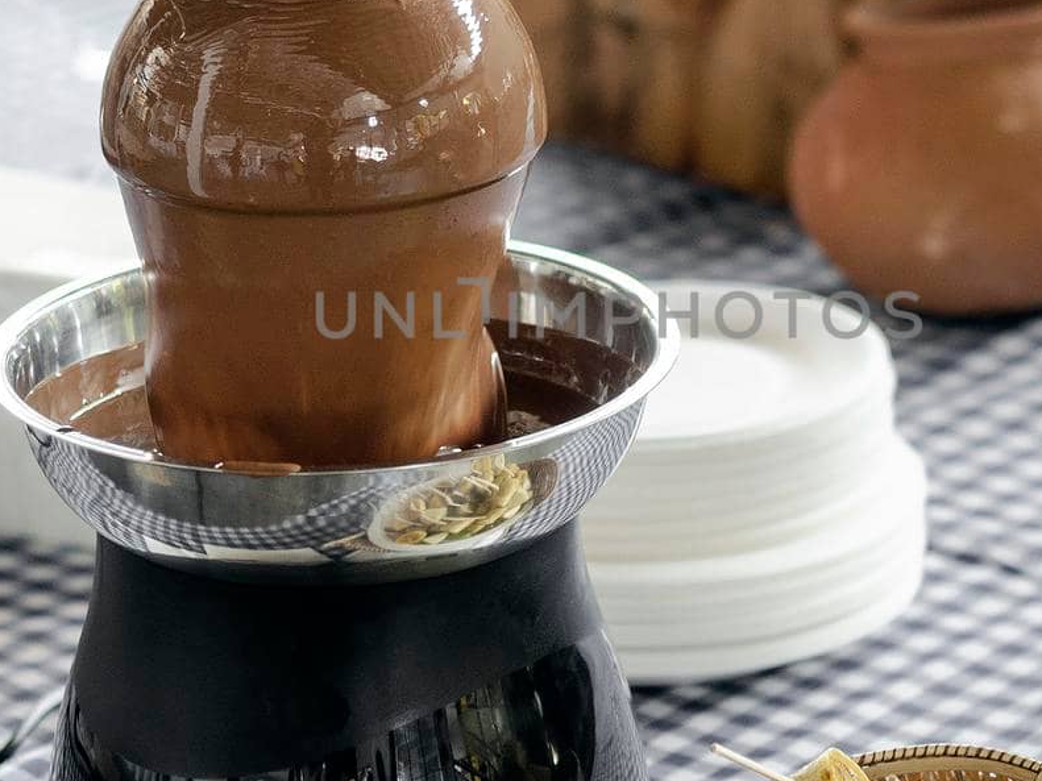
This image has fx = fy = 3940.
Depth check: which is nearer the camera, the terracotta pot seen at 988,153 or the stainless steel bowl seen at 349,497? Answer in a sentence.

Checking the terracotta pot seen at 988,153 against the stainless steel bowl seen at 349,497, the one with less depth is the stainless steel bowl.

